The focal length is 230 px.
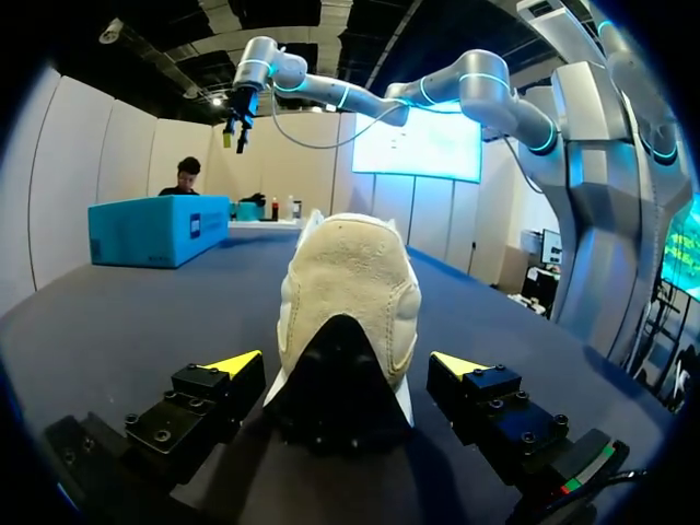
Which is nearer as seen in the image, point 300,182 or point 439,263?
point 439,263

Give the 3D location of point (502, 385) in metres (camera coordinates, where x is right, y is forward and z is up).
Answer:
(0.057, 0.063, -0.043)

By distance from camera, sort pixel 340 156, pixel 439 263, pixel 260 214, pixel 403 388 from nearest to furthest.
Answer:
pixel 403 388 → pixel 439 263 → pixel 260 214 → pixel 340 156

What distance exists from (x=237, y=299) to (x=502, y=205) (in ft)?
10.341

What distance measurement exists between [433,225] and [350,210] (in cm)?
85.9

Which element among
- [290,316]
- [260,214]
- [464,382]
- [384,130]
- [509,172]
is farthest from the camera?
[509,172]

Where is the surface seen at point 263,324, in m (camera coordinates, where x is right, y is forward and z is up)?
(-0.091, 0.231, -0.061)

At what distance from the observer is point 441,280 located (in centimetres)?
45.2

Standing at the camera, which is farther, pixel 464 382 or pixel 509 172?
pixel 509 172

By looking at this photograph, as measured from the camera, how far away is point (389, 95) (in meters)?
0.636

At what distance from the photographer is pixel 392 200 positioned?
7.212 ft

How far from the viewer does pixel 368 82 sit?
3.534m

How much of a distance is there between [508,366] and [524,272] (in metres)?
2.914

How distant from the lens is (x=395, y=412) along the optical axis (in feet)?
0.330

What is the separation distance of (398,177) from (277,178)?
1242 millimetres

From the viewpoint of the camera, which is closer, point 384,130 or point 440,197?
point 384,130

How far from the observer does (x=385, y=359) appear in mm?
89

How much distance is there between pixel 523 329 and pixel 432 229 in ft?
6.999

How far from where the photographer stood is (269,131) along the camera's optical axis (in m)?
2.111

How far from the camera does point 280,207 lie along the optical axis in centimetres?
226.8

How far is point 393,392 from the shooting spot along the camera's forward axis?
3.94 inches

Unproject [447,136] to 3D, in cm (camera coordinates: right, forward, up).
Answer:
(74.6, 141.3, 98.4)

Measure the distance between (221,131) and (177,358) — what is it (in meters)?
3.027
